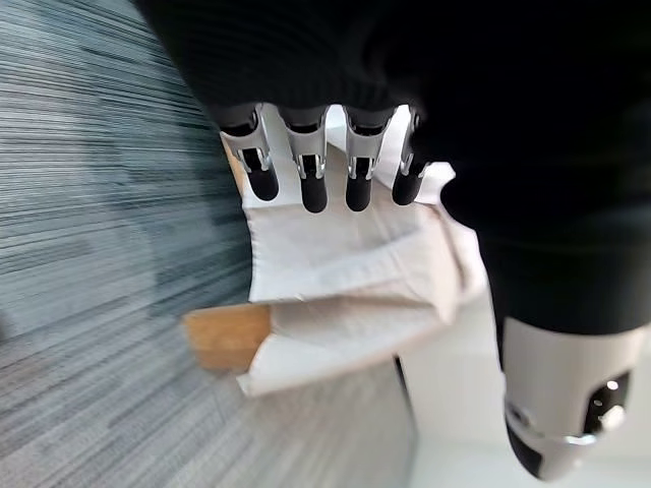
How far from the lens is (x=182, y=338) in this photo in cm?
65.0

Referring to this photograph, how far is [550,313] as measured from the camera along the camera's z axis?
6.7cm

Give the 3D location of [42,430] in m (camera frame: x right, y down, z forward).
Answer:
(-0.408, 0.237, 0.443)

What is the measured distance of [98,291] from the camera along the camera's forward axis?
52.8 cm

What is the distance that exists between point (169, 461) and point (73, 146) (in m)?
0.579

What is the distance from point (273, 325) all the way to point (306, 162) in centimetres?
43.8

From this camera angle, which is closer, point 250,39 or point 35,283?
point 250,39

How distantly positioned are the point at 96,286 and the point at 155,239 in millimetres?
135

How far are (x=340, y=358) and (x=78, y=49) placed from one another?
2.211 feet

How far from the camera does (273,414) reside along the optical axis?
2.846 feet

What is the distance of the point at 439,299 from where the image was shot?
446 millimetres

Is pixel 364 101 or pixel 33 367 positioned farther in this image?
pixel 33 367

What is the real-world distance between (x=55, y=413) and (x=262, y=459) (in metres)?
0.506

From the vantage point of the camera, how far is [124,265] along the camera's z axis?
568 mm

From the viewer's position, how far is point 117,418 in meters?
0.532

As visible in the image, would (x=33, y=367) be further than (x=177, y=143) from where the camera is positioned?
No

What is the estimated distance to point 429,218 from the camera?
41.3 centimetres

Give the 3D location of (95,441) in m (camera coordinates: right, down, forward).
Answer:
(-0.372, 0.282, 0.498)

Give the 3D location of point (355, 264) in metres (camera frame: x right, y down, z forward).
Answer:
(0.032, 0.004, 0.442)

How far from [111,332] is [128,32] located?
0.569 m

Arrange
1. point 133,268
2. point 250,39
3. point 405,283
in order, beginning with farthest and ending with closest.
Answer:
point 133,268 > point 405,283 > point 250,39

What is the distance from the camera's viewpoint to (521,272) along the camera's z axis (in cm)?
6.7

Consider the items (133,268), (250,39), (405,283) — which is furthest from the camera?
(133,268)
